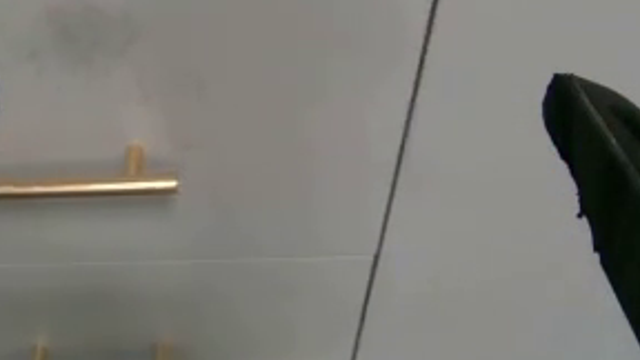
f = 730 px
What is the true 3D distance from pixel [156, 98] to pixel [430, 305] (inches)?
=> about 13.4 inches
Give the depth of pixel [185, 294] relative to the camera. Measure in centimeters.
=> about 59.5 centimeters
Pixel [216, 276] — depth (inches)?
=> about 22.8 inches
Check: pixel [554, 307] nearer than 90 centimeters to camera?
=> yes
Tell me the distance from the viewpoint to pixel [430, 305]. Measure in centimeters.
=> about 66.0 centimeters
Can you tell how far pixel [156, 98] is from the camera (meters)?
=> about 0.424 meters
